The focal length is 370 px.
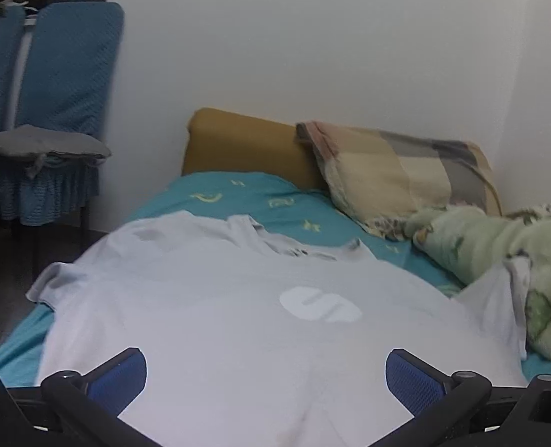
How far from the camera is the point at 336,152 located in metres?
0.995

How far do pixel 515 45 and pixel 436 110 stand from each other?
497mm

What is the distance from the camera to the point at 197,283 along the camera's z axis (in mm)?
411

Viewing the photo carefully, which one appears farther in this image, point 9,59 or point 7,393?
point 9,59

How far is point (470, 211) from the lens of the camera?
74.7cm

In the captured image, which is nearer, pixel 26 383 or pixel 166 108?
pixel 26 383

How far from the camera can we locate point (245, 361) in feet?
0.991

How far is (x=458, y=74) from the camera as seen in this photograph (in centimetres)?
117.5

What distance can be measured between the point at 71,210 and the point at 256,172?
577mm

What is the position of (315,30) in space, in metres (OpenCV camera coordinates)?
(0.135, -0.655, 1.130)

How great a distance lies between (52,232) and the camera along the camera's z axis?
1279 millimetres

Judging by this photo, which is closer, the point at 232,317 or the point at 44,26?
the point at 232,317

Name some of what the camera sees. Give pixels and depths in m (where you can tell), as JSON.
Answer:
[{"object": "T-shirt", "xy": [244, 314], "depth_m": 0.373}, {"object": "mustard headboard", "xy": [239, 147], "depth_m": 1.089}, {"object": "teal bedsheet", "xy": [244, 197]}, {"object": "plaid pillow", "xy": [404, 175], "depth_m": 0.999}]

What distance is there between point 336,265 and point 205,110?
2.635 ft

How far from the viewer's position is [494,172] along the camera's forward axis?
1282mm

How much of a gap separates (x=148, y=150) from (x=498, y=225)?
1091 millimetres

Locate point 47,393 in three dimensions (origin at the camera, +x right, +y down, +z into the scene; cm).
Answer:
(-5.8, 4.1, 7.4)

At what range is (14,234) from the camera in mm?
1197
